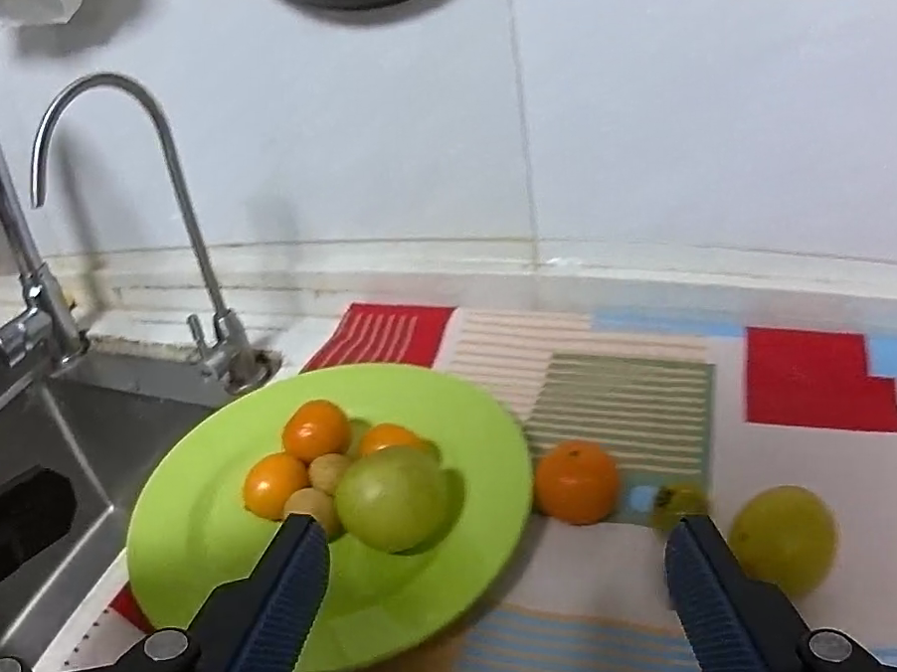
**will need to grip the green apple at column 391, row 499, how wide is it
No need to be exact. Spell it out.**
Fifty-two millimetres

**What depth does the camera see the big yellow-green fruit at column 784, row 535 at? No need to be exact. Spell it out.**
Two hundred seventeen millimetres

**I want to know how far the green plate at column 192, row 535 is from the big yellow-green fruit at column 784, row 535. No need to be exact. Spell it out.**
Two hundred eighty-seven millimetres

